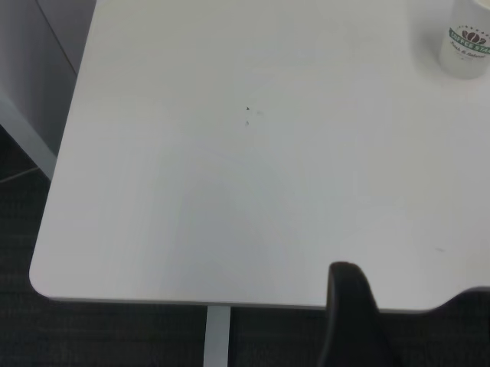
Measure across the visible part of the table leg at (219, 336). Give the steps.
Physical size ≈ 6.3 cm
Edge pixels: (205, 336), (228, 337)
Size in the image = √((228 − 205)² + (337 − 336)²) = 23 px
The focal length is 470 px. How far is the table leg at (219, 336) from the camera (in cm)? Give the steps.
Distance from the camera = focal length × physical size / size in the image = 470 × 6.3 / 23 = 128.7 cm
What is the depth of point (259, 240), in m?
0.497
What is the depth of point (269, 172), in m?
0.531
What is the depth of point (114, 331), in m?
1.319
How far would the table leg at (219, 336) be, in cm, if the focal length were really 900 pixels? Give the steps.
Distance from the camera = focal length × physical size / size in the image = 900 × 6.3 / 23 = 246.5 cm
